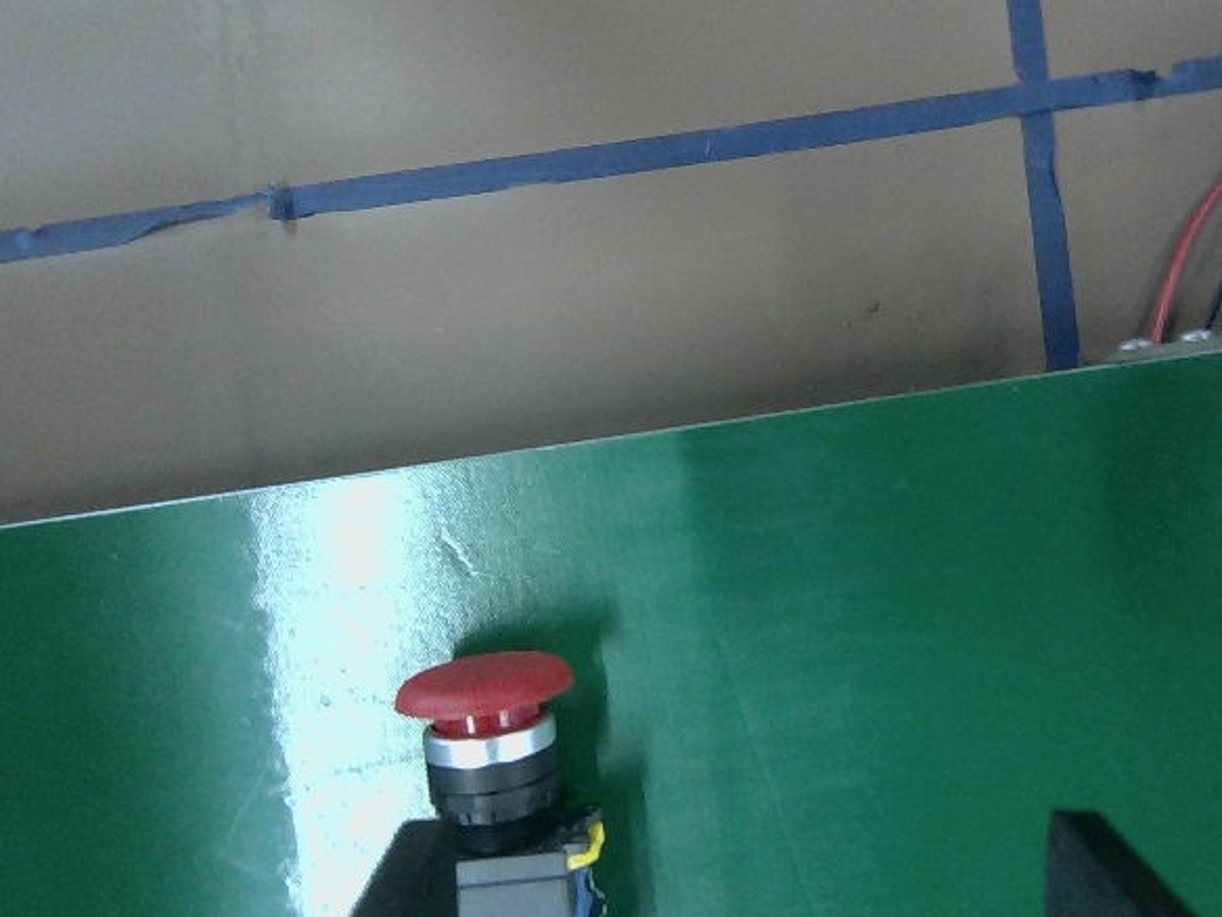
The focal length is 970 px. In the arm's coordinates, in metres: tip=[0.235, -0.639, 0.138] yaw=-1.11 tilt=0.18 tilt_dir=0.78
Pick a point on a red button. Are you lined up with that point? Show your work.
Red button: pixel (490, 694)
Where the gripper would land: (742, 742)
Gap right in the image: about -0.057 m
Gap up in the image: about 0.015 m
Image right, in the arm's axes = (cos(yaw), sin(yaw)) = (cos(-1.11), sin(-1.11)) = (0.445, -0.896)
Image up, in the arm's axes = (-sin(yaw), cos(yaw)) = (0.896, 0.445)
Move = gap right * image right + gap up * image up = -0.057 * (0.445, -0.896) + 0.015 * (0.896, 0.445) = (-0.012, 0.058) m
Target = tip + move = (0.235, -0.639) + (-0.012, 0.058) = (0.223, -0.581) m
Length of the move = sqrt((-0.012)^2 + 0.058^2) = 0.059 m
Lined up (within 0.02 m)? 0.059 >= 0.02, so no
